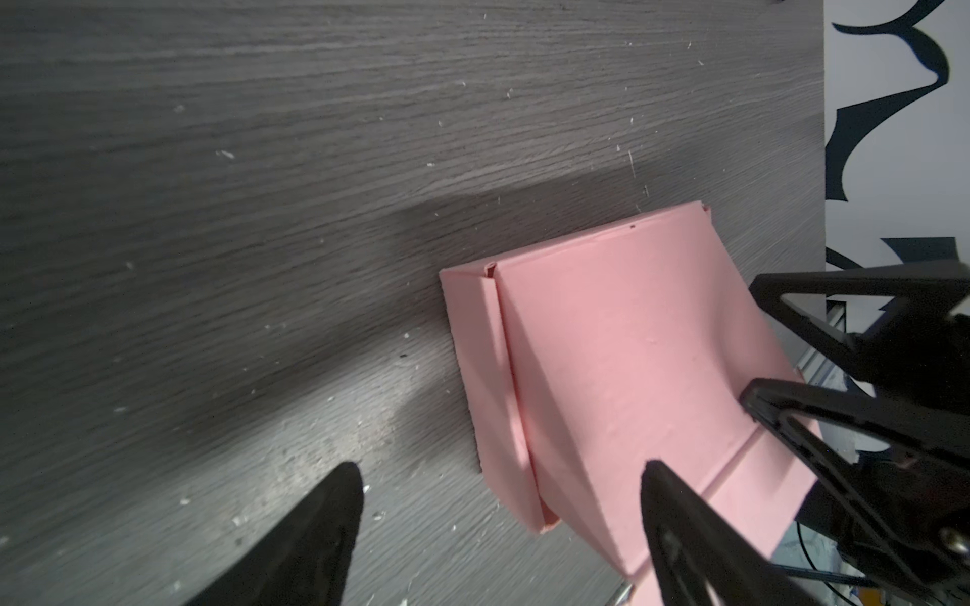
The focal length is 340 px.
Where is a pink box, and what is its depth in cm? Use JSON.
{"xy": [614, 339], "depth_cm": 12.4}
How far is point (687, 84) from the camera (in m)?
0.245
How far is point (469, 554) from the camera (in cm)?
17.0
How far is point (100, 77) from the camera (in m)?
0.092
